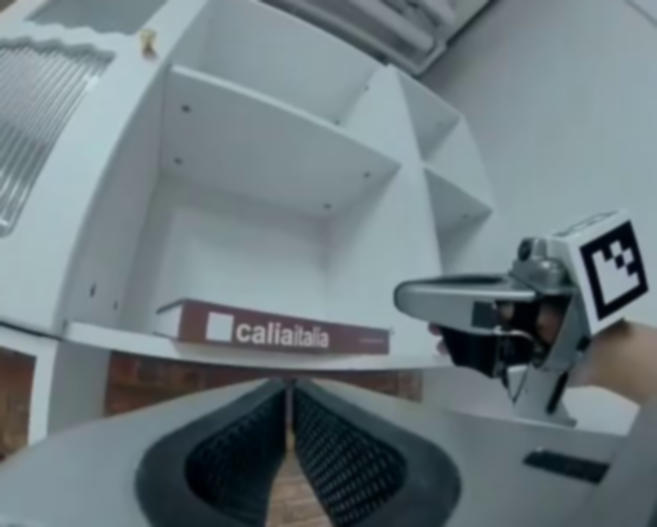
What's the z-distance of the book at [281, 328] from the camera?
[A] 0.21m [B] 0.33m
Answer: A
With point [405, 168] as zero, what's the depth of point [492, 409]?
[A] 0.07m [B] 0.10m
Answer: A
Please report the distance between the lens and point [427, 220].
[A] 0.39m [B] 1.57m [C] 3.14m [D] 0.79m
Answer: A
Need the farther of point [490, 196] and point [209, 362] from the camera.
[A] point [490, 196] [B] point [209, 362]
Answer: A
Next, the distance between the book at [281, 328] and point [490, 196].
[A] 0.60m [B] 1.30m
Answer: A
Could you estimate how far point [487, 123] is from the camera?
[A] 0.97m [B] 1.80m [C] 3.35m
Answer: A
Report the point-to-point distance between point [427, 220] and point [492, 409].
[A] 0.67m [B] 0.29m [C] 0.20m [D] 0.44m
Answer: D
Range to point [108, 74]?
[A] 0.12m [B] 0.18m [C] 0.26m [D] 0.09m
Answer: B
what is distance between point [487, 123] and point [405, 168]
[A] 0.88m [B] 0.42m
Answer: A
